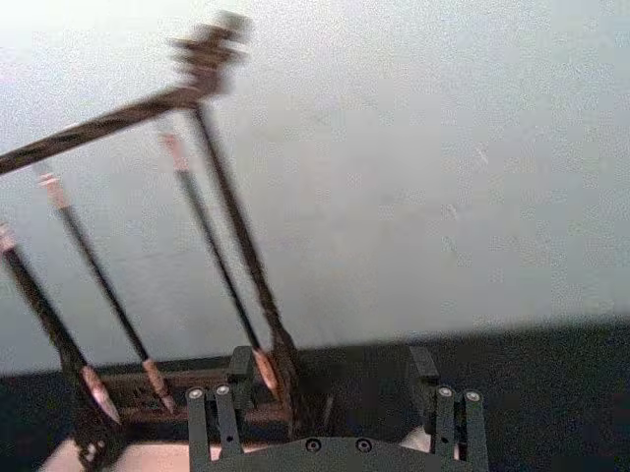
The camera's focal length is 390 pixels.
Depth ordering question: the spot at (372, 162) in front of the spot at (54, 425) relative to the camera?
yes
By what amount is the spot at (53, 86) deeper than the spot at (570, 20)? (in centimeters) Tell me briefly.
About 13.9 cm.
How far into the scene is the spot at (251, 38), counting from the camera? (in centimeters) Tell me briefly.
37.7 cm.
